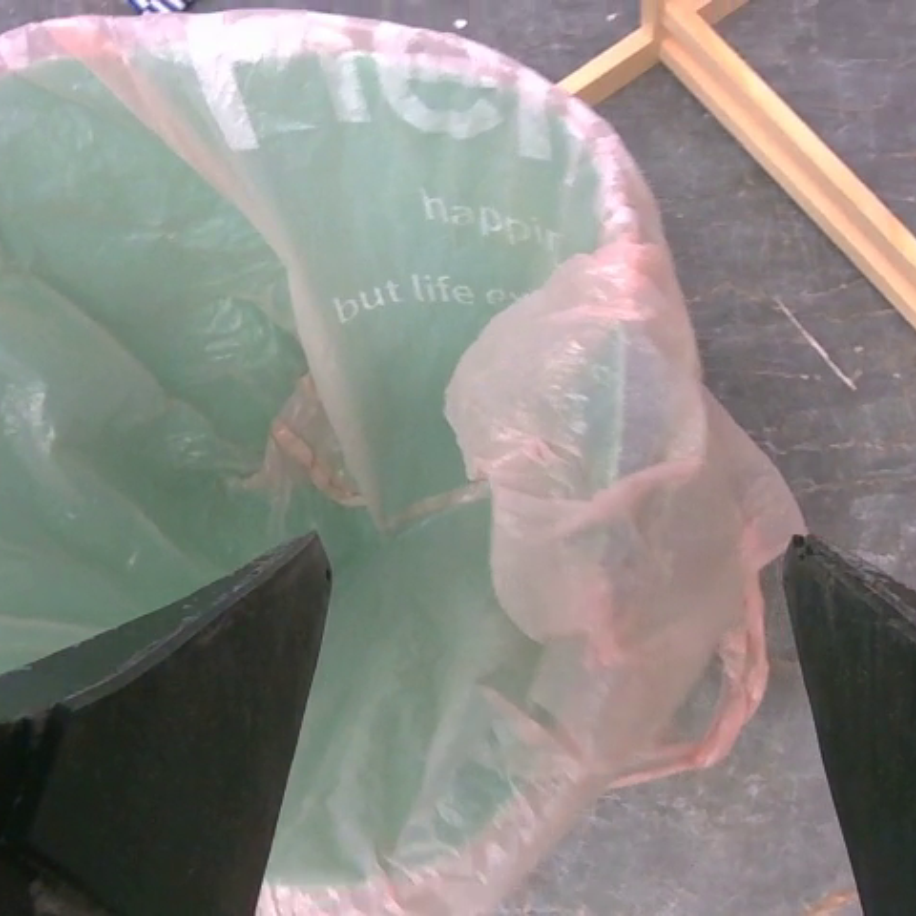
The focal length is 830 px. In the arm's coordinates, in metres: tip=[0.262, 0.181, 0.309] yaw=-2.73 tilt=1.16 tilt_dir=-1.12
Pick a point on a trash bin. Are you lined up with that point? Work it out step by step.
Trash bin: pixel (226, 294)
Going straight down, the gripper lands at: (566, 575)
Error right in the image ~ -0.133 m
Error up in the image ~ 0.116 m
Image right, in the arm's axes = (cos(yaw), sin(yaw)) = (cos(-2.73), sin(-2.73)) = (-0.916, -0.400)
Image up, in the arm's axes = (-sin(yaw), cos(yaw)) = (0.400, -0.916)
Move = error right * image right + error up * image up = -0.133 * (-0.916, -0.400) + 0.116 * (0.400, -0.916) = (0.168, -0.053) m
Target = tip + move = (0.262, 0.181) + (0.168, -0.053) = (0.430, 0.128) m
Length of the move = sqrt(0.168**2 + (-0.053)**2) = 0.176 m
Lined up (within 0.02 m)? 0.176 >= 0.02, so no
